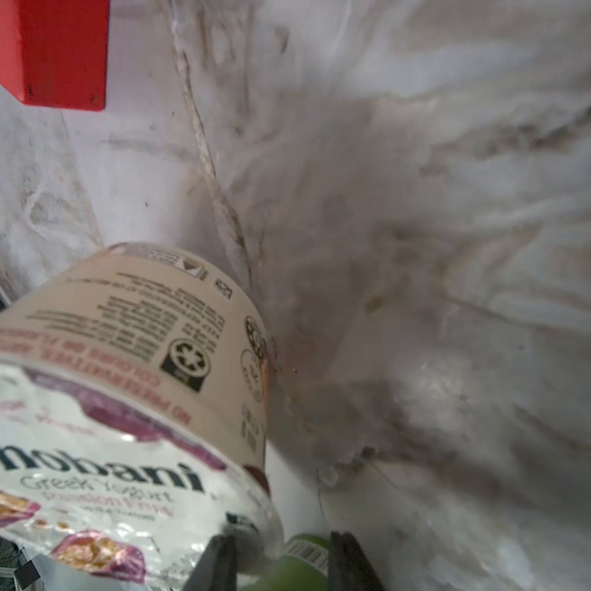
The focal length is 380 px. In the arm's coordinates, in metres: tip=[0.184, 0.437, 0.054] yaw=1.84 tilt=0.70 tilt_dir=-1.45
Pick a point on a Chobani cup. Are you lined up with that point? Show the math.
Chobani cup: at (74, 422)
Going straight down, the gripper lands at: (356, 477)
Gap right in the image: about -0.022 m
Gap up in the image: about 0.043 m
Image right, in the arm's axes = (cos(yaw), sin(yaw)) = (cos(1.84), sin(1.84)) = (-0.266, 0.964)
Image up, in the arm's axes = (-sin(yaw), cos(yaw)) = (-0.964, -0.266)
Move = gap right * image right + gap up * image up = -0.022 * (-0.266, 0.964) + 0.043 * (-0.964, -0.266) = (-0.036, -0.033) m
New position = tip + move = (0.184, 0.437) + (-0.036, -0.033) = (0.148, 0.404) m
Distance to move = sqrt((-0.036)^2 + (-0.033)^2) = 0.049 m
Lined up (within 0.02 m)? 0.049 >= 0.02, so no
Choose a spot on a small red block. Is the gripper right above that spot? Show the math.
Small red block: at (44, 37)
Going straight down, the gripper lands at: (356, 477)
Gap right in the image: about -0.105 m
Gap up in the image: about 0.120 m
Image right, in the arm's axes = (cos(yaw), sin(yaw)) = (cos(1.84), sin(1.84)) = (-0.266, 0.964)
Image up, in the arm's axes = (-sin(yaw), cos(yaw)) = (-0.964, -0.266)
Move = gap right * image right + gap up * image up = -0.105 * (-0.266, 0.964) + 0.120 * (-0.964, -0.266) = (-0.088, -0.133) m
New position = tip + move = (0.184, 0.437) + (-0.088, -0.133) = (0.096, 0.304) m
Distance to move = sqrt((-0.088)^2 + (-0.133)^2) = 0.159 m
Lined up (within 0.02 m)? 0.159 >= 0.02, so no
